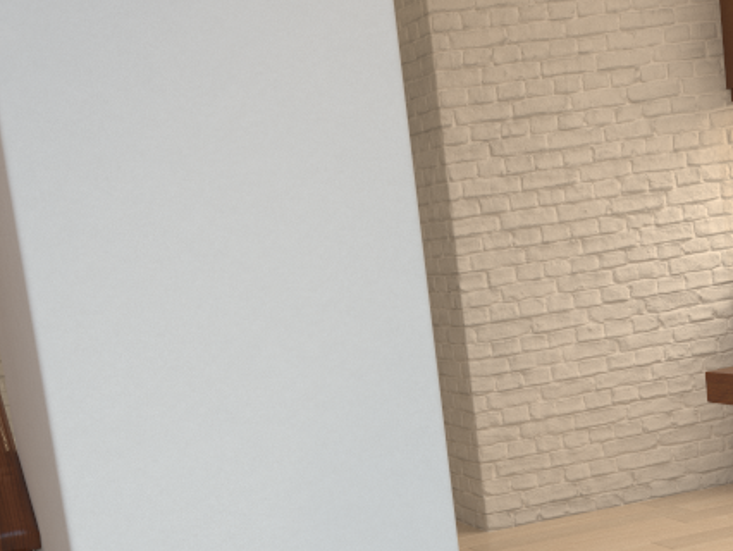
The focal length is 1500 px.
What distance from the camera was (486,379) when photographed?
21.1 feet

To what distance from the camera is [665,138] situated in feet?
22.0

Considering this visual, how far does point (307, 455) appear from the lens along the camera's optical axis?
168cm

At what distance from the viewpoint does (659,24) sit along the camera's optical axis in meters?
6.69

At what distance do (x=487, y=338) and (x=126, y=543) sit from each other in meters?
4.88

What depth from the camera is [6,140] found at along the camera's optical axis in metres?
1.58

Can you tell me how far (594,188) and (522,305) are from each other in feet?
1.92

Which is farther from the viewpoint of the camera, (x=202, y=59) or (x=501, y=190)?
(x=501, y=190)

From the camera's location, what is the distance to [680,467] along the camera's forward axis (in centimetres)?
672

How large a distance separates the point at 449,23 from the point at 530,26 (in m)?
0.36

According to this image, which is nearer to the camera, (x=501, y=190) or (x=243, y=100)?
(x=243, y=100)

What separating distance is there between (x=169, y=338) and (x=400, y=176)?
32cm

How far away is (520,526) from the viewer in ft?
21.2

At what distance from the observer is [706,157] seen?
266 inches

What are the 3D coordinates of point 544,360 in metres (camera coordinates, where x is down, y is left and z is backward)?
(0.37, -0.76, -6.51)

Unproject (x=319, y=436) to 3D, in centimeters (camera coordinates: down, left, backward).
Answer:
(18, 5, -168)

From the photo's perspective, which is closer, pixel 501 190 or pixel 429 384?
pixel 429 384

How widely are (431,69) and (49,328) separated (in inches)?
194

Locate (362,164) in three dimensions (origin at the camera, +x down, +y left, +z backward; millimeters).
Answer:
(-119, 6, -1705)

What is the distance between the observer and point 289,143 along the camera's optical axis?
168 cm

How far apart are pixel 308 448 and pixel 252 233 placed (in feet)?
0.81
